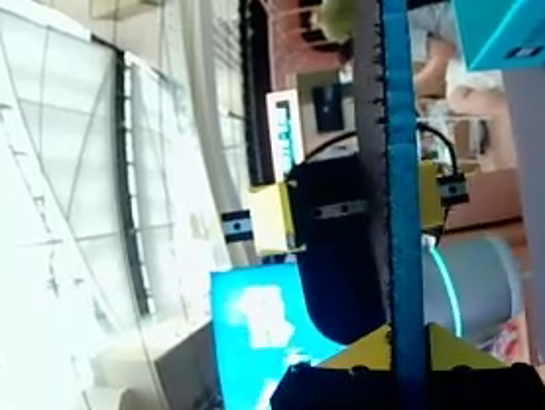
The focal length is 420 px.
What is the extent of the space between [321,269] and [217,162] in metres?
6.146

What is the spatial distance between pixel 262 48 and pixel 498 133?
4.910m

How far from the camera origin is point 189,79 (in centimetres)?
600.2

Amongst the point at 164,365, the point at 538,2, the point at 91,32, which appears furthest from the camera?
the point at 91,32

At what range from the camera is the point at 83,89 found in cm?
539.1

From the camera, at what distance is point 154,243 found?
618.7 cm

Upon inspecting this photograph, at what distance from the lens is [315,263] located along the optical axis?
0.233 meters

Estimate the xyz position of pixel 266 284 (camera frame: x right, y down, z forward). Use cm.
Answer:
(-3.2, 30.5, 159.8)

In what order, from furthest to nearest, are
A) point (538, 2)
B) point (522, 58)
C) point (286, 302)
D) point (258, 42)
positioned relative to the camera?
point (258, 42), point (286, 302), point (522, 58), point (538, 2)

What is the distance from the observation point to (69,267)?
474.2 centimetres

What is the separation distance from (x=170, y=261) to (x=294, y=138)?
2.779m

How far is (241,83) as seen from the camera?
6910mm

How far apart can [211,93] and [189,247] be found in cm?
228.8

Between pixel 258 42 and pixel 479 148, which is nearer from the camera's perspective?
pixel 479 148

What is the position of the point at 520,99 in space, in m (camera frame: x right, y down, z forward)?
(0.497, -0.217, 0.715)

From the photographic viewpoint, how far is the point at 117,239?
551.8cm

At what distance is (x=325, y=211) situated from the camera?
221 millimetres

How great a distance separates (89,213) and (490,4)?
5.458 metres

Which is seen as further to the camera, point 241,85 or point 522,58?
point 241,85

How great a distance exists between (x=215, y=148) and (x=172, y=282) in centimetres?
210.9

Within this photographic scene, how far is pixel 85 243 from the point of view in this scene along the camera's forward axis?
5051 mm

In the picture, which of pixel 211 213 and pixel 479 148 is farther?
pixel 211 213

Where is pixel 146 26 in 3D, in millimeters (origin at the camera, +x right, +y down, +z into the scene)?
(-2150, -2635, 5912)
